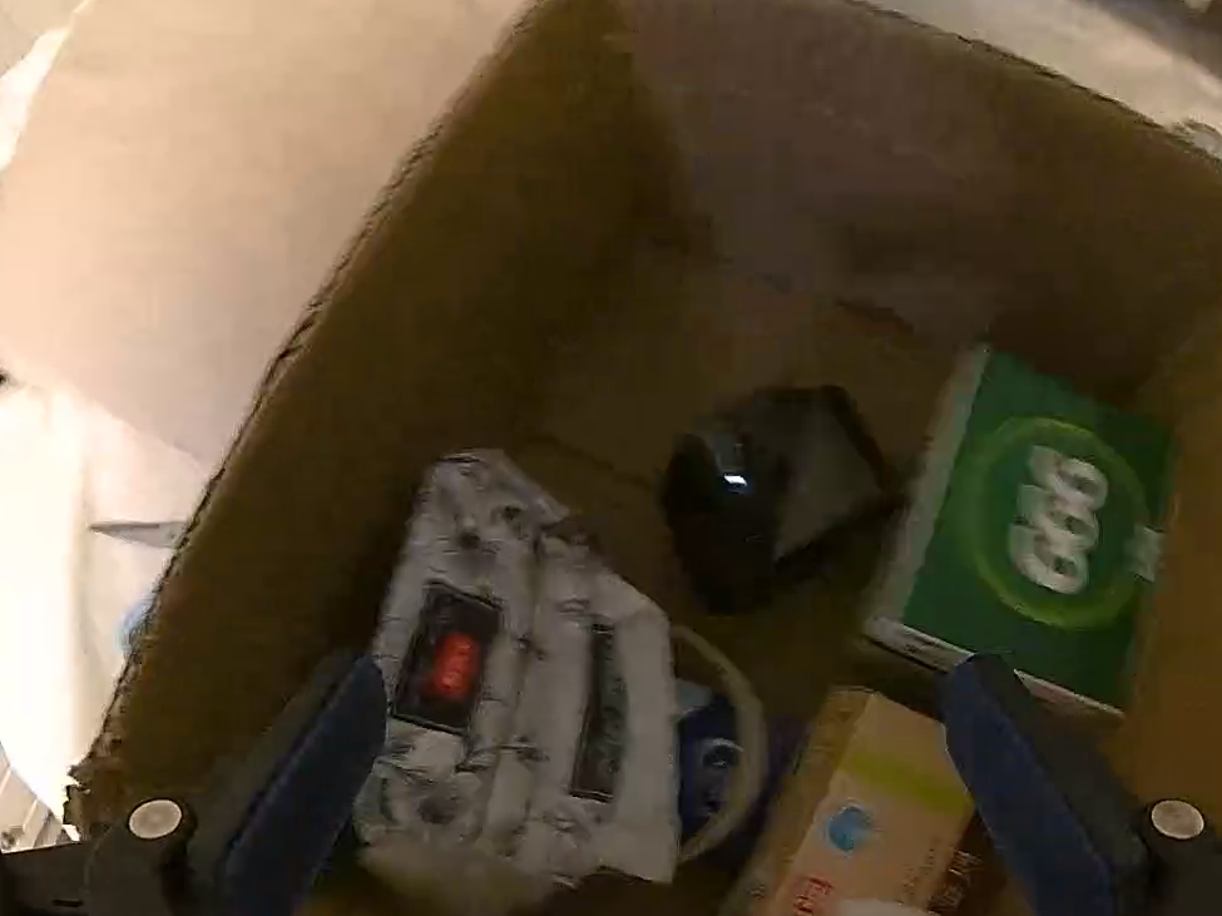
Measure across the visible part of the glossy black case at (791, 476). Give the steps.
True size ≈ 7.5 cm
Edge pixels: (672, 545), (870, 431)
Size in the image = sqrt((870 - 672)^2 + (545 - 431)^2) = 228 px
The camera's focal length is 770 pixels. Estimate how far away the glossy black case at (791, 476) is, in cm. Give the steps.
Distance from the camera = focal length * true size / size in the image = 770 * 7.5 / 228 = 25.3 cm
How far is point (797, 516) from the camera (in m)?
0.23
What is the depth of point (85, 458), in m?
0.32
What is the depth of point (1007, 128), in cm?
18.9
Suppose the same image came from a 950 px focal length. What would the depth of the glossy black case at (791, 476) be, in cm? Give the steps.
Distance from the camera = focal length * true size / size in the image = 950 * 7.5 / 228 = 31.2 cm
